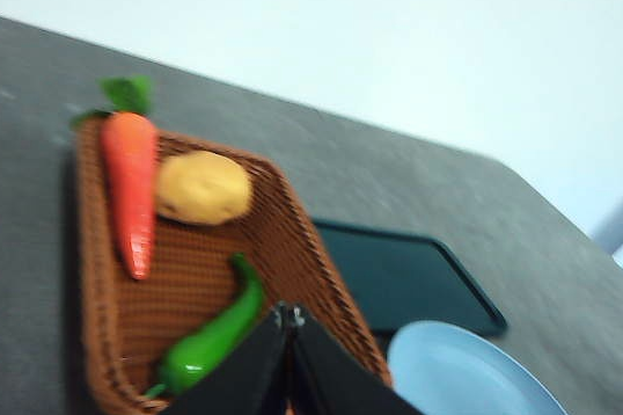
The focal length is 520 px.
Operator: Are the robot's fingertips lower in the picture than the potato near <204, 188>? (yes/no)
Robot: yes
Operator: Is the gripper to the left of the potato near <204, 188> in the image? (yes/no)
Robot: no
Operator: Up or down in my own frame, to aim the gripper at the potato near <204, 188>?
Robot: down
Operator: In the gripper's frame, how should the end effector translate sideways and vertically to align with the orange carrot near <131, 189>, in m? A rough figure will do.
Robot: 0.12 m left, then 0.05 m down
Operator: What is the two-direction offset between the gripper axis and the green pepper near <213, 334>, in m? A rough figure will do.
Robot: 0.05 m left, then 0.12 m down
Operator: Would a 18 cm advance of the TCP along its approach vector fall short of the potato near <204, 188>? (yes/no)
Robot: yes
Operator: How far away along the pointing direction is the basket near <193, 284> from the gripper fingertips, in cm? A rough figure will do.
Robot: 26 cm
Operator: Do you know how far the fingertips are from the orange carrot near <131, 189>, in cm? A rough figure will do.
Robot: 30 cm
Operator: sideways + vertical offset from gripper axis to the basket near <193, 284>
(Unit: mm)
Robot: 75 mm left, then 125 mm down
